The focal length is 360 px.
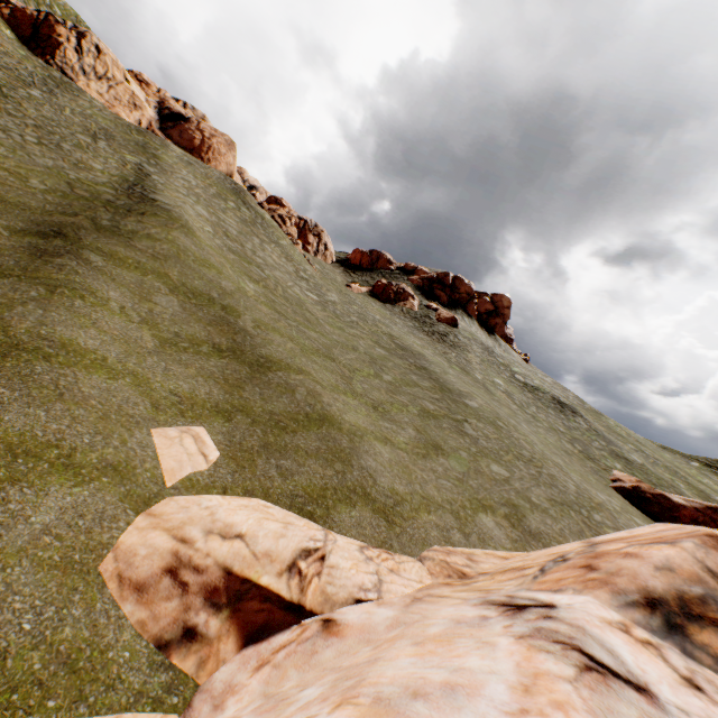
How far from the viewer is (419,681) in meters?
3.15

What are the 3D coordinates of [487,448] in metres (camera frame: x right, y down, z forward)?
(6.56, 4.56, 18.34)

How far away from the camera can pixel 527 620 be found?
4.41 metres

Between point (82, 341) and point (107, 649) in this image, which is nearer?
point (107, 649)

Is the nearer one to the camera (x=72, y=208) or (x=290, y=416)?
(x=290, y=416)

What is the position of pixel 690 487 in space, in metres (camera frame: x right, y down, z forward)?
(32.18, 12.47, 34.84)

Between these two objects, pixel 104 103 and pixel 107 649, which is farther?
pixel 104 103

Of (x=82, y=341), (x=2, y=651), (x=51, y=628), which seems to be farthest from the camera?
(x=82, y=341)

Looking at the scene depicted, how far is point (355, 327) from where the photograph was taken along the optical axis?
28516 millimetres

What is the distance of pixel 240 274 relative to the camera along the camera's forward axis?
20.8 m

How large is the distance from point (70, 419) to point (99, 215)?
12.9 meters

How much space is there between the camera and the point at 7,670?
13.6 feet

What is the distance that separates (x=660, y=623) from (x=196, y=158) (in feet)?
172

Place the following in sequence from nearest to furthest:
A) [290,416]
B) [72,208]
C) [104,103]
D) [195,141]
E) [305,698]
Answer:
[305,698] < [290,416] < [72,208] < [104,103] < [195,141]

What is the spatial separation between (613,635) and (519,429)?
21355mm

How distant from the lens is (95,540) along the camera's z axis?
576cm

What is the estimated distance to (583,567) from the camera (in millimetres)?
6215

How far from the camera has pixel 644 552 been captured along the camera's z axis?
235 inches

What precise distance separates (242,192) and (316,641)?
4416cm

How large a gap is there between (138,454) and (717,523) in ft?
113

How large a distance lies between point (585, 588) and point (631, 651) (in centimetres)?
167

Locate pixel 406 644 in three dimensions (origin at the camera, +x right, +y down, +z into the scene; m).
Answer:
(0.56, 3.38, 4.25)

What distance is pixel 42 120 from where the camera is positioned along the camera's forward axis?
23359 mm
